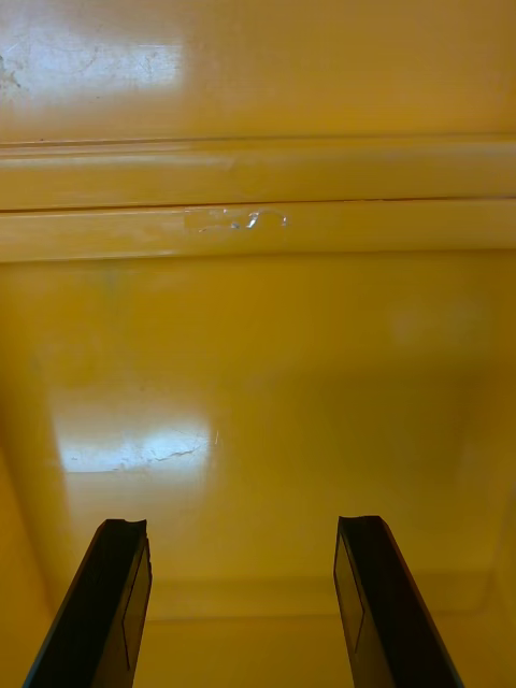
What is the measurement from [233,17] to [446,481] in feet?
0.84

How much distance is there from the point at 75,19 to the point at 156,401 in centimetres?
17.2

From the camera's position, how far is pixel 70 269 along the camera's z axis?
0.657ft

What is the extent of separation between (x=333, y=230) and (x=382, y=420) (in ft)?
0.46

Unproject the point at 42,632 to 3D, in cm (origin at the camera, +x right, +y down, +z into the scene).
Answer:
(-13.9, 20.3, 28.3)

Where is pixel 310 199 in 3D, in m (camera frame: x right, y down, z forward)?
(0.018, -0.039, 0.124)

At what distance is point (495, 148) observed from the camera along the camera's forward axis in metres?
0.12

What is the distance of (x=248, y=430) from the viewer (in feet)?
0.77

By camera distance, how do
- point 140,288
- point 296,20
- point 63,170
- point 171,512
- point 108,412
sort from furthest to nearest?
point 171,512 → point 108,412 → point 140,288 → point 296,20 → point 63,170

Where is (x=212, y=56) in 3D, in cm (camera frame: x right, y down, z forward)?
(-1.4, -11.0, 16.6)

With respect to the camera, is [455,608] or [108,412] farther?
[455,608]

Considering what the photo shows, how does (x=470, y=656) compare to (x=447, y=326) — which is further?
(x=470, y=656)

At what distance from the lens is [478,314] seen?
208 mm

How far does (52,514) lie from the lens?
260 mm

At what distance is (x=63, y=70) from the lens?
0.17m

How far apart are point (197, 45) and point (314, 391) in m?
0.17

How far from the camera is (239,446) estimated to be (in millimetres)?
238

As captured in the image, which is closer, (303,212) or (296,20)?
(303,212)

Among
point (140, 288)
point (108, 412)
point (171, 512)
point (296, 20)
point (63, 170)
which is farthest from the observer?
point (171, 512)

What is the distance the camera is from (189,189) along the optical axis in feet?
0.40

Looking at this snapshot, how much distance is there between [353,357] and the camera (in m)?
0.22

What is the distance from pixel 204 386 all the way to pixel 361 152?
0.467 ft

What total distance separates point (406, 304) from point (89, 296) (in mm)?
155
